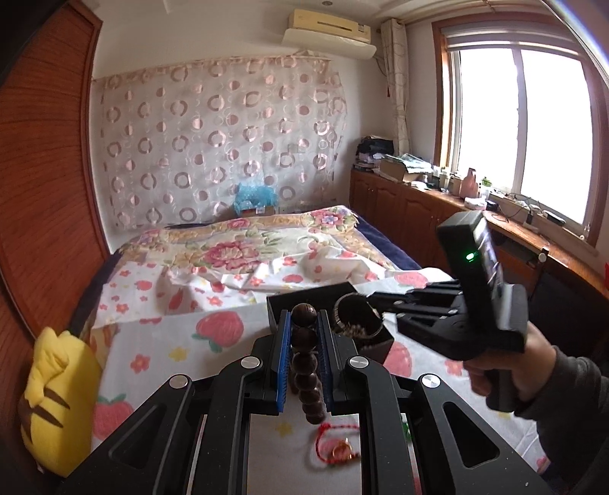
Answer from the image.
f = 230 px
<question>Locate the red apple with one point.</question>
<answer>I don't see the red apple anywhere in the frame.</answer>
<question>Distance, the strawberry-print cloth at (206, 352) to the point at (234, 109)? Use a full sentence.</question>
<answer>distance from the strawberry-print cloth at (206, 352) to the point at (234, 109) is roughly 6.4 ft</answer>
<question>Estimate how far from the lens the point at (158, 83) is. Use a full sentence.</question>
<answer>Seen from the camera, the point at (158, 83) lies at a depth of 4.0 ft.</answer>
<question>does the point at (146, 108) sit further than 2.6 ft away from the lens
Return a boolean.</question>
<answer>true</answer>
